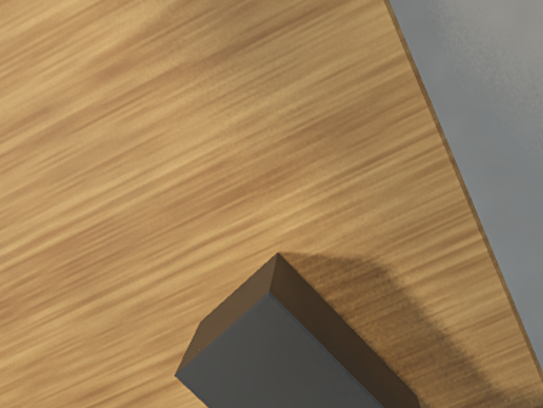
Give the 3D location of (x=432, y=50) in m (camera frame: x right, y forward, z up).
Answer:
(0.226, 0.848, 0.214)

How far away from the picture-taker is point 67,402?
0.231 m

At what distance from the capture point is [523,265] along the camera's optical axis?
0.895m

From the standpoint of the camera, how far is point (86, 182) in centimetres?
21.4

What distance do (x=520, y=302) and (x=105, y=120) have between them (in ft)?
2.779

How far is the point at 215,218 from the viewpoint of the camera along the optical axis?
8.40 inches

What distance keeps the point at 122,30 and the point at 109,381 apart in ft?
0.421

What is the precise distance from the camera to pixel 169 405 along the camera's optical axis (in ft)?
0.750

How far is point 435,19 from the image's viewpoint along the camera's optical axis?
840mm

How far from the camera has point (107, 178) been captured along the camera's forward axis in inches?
8.40

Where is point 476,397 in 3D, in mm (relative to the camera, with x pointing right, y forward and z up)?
(78, 219, -73)

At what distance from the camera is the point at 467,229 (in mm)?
208
